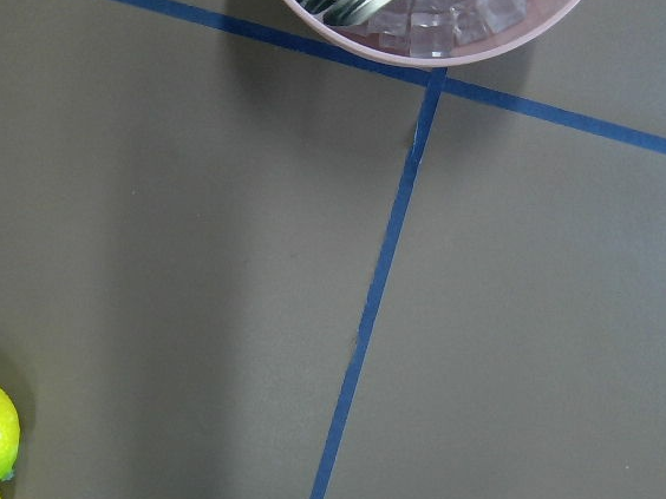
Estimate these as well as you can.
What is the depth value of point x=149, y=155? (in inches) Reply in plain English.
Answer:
Looking through the camera, point x=149, y=155 is about 14.6 in away.
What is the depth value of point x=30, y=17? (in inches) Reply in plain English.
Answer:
Looking through the camera, point x=30, y=17 is about 14.0 in away.
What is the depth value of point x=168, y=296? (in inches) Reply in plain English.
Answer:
Looking through the camera, point x=168, y=296 is about 15.1 in away.
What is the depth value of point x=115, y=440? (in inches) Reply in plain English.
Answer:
Looking through the camera, point x=115, y=440 is about 15.5 in away.
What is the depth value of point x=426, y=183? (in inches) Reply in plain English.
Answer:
Looking through the camera, point x=426, y=183 is about 14.9 in away.
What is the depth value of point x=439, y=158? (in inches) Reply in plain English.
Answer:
Looking through the camera, point x=439, y=158 is about 14.8 in away.
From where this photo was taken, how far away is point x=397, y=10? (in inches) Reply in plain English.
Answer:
Seen from the camera, point x=397, y=10 lies at a depth of 12.2 in.
